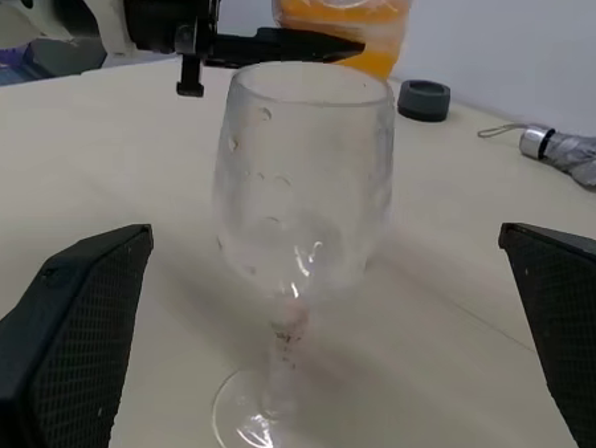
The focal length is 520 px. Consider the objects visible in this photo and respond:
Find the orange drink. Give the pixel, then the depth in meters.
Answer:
(339,17), 0.222 meters

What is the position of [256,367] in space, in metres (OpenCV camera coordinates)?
(-0.024, 0.081, 0.299)

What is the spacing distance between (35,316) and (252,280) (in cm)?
14.2

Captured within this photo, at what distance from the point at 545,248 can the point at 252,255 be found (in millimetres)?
124

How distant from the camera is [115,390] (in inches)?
3.22

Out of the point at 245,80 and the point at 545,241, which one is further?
the point at 245,80

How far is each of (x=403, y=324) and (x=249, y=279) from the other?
6.51 inches

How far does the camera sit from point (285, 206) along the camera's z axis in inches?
7.34

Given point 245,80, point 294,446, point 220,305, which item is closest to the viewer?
point 245,80

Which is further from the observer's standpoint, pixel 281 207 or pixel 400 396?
pixel 400 396

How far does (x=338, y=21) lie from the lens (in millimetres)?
224

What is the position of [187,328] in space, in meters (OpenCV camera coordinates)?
(-0.067, 0.063, 0.319)

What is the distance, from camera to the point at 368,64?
0.25m

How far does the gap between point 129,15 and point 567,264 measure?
0.686ft

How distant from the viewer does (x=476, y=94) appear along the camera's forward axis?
0.72 meters

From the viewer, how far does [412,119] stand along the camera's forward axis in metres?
0.67

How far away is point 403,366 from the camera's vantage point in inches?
12.27

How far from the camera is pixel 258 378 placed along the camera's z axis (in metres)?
0.29
